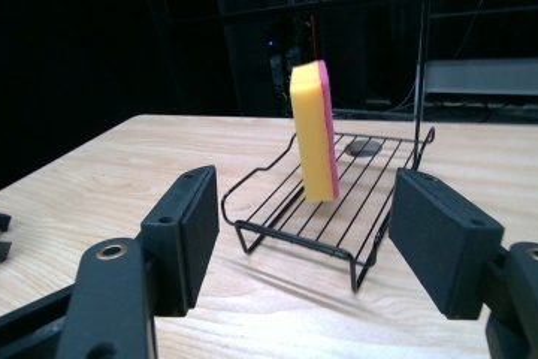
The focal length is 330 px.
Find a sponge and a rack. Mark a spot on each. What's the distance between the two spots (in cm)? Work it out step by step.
Sponge: pixel (310, 90), depth ≈ 24.5 cm
Rack: pixel (338, 228), depth ≈ 31.8 cm
Offset in the image plane ≈ 12.0 cm
Depth offset = 31.8 − 24.5 = 7.3 cm
Distance = √(offset in the image plane² + depth offset²) = √(12.0² + 7.3²) = 14.0 cm
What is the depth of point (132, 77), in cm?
133.4
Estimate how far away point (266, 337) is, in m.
0.237
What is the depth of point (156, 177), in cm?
47.7
